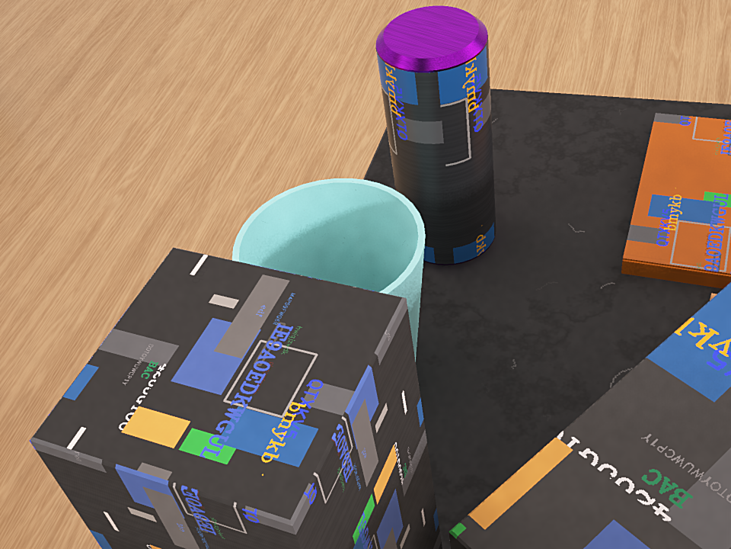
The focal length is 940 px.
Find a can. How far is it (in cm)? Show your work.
Pixel: (441, 126)
Opposite edges: (388, 137), (491, 133)
Size in pixels = √((491 − 388)² + (137 − 133)²) = 103 px
Physical size ≈ 5.2 cm
Depth = focal length × physical size ÷ size in pixels = 940 × 5.2 ÷ 103 = 47.5 cm
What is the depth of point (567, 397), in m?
0.451
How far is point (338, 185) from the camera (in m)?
0.442
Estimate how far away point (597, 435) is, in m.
0.316
